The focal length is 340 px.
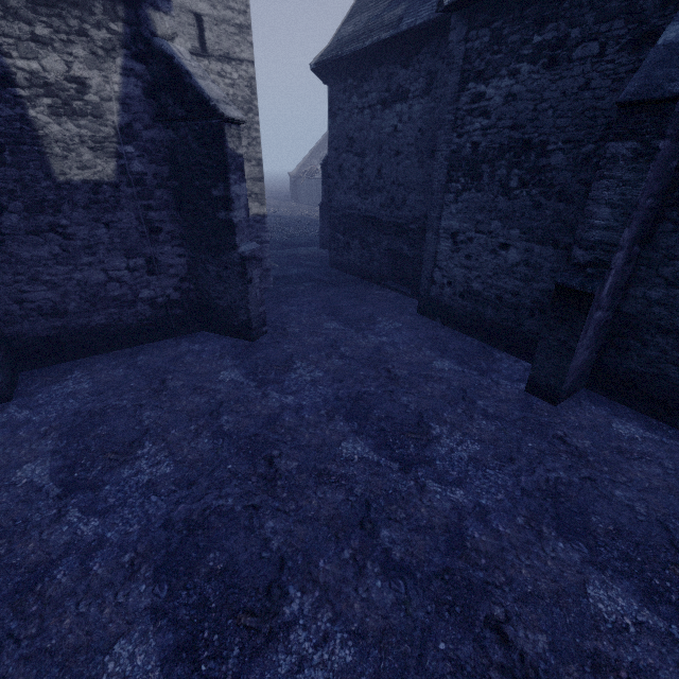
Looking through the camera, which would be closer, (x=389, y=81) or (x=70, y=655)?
(x=70, y=655)

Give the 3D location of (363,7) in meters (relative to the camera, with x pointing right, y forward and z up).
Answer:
(0.76, 10.79, 10.54)

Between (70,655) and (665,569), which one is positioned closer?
(70,655)

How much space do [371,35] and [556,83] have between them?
595 centimetres

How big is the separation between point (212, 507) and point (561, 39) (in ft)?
30.3

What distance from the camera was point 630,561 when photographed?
3844mm

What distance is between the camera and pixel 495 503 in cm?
450

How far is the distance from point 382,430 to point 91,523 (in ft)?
13.7

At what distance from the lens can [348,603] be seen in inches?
136

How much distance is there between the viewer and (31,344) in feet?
23.6

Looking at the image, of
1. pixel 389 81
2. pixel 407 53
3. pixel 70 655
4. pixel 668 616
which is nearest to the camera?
pixel 70 655

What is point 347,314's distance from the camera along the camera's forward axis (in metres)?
10.2

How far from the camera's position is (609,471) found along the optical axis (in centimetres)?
498

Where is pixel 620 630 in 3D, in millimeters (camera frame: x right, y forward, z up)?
(2702, 3270, -2805)

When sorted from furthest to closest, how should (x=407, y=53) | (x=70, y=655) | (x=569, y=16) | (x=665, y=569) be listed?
(x=407, y=53), (x=569, y=16), (x=665, y=569), (x=70, y=655)

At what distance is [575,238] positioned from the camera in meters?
5.45

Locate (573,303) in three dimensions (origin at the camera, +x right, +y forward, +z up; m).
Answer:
(3.86, 5.60, 0.59)

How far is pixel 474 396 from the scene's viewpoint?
6.61 meters

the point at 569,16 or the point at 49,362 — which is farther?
the point at 49,362

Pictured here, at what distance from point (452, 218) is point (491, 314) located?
259cm

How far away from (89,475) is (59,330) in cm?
414

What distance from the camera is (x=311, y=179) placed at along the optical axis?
3825cm

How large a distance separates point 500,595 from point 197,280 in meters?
8.25
